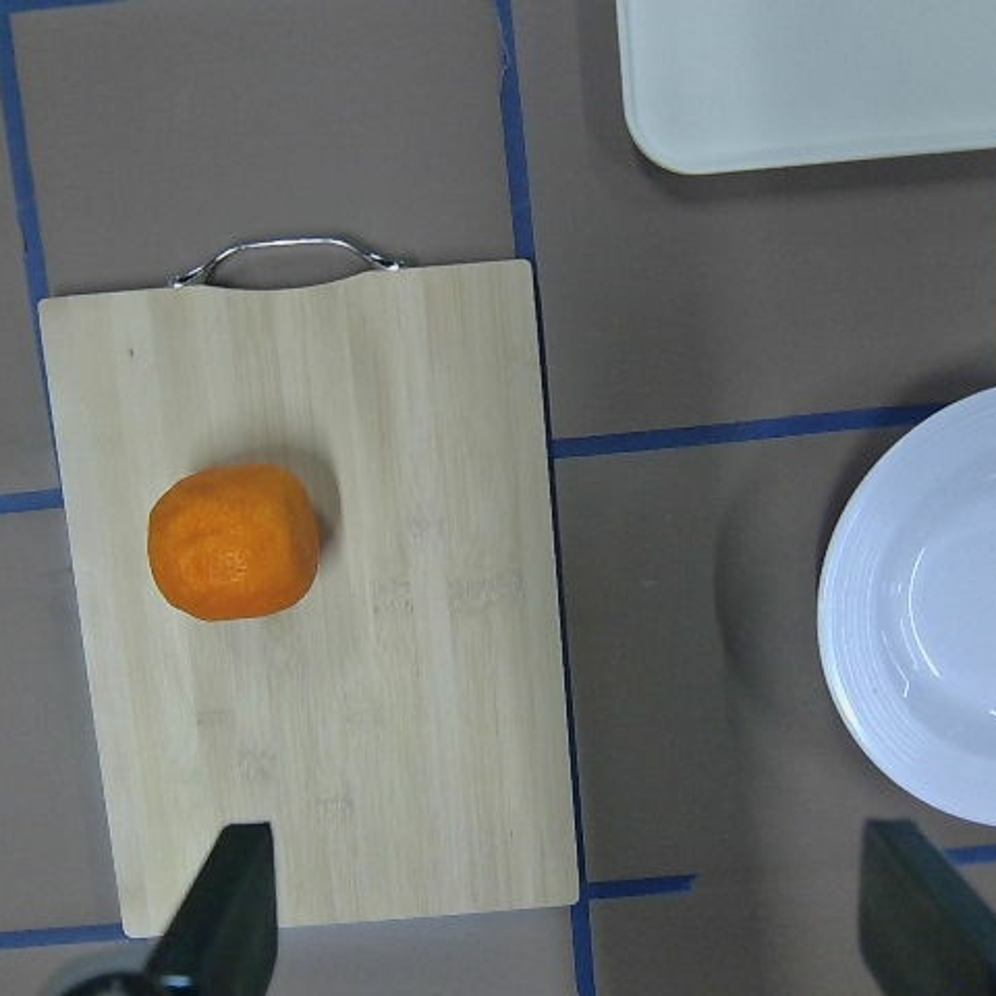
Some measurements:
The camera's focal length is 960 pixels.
Prompt: I'm aiming for the round plate located at (984, 592): left or right from here?
Response: right

Prompt: Is the round plate located at (984, 592) still farther away than 0.2 meters along the line the tool tip is pointing?
Response: yes

